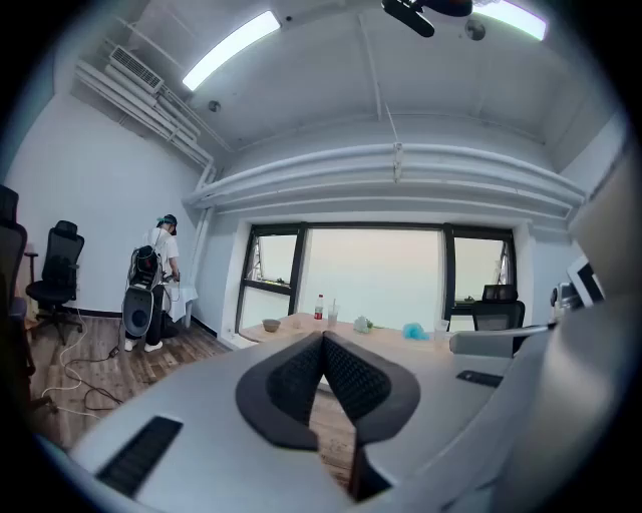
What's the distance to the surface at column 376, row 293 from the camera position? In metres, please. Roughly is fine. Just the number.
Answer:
1.5
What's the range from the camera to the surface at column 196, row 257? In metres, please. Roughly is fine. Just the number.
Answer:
1.9
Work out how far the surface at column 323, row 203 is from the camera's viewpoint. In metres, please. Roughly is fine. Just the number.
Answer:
1.6
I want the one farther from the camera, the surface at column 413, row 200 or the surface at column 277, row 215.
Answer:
surface at column 277, row 215
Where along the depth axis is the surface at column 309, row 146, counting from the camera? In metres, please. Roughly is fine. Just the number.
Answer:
1.7
